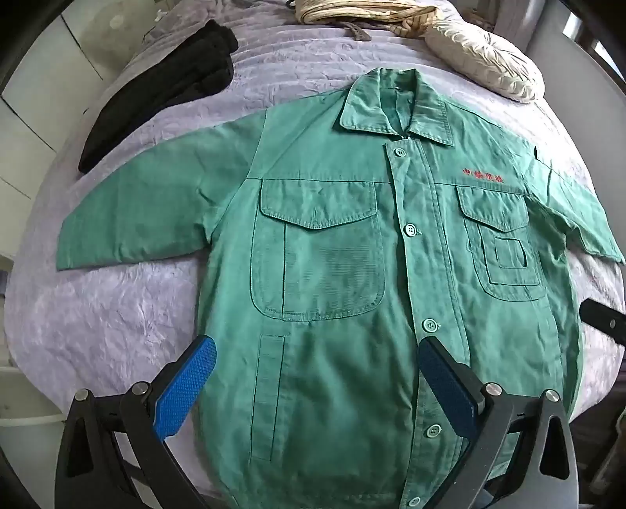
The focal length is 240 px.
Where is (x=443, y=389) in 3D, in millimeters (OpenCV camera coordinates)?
(53, 50, 79)

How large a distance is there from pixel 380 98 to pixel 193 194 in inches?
11.85

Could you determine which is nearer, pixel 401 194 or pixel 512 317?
pixel 512 317

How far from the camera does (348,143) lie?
0.902ft

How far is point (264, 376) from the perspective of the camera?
18.6cm

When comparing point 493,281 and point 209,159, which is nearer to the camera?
point 493,281

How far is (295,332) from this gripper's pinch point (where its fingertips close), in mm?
76

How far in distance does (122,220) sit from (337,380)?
0.351 meters

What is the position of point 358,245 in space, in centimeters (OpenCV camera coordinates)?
(4.2, -1.9, 22.7)

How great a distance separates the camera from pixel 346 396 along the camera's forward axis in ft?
0.582

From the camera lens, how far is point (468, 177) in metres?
0.249

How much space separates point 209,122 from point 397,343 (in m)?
0.396

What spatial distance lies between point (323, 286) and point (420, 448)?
0.585ft

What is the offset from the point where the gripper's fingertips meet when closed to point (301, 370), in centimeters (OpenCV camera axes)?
(-1.0, 5.3, 5.9)

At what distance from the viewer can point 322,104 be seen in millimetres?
294

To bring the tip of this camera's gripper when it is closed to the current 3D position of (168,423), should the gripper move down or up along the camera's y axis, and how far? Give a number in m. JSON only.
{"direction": "down", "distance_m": 0.020}

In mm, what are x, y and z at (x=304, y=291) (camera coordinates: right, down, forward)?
(-8, 23, 215)

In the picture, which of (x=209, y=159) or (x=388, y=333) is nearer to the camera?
(x=388, y=333)

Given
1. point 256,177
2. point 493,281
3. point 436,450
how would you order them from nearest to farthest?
point 436,450, point 493,281, point 256,177

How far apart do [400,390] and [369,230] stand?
0.496 feet

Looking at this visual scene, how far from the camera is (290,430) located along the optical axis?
171 millimetres

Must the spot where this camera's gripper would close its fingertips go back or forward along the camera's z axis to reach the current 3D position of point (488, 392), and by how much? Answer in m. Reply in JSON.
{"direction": "back", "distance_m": 0.072}

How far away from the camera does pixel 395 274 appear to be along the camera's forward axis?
0.701 ft

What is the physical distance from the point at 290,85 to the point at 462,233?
34.9 centimetres

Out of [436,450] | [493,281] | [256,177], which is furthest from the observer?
[256,177]

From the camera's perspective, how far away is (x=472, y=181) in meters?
0.247

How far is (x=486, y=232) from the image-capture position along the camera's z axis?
0.220 metres
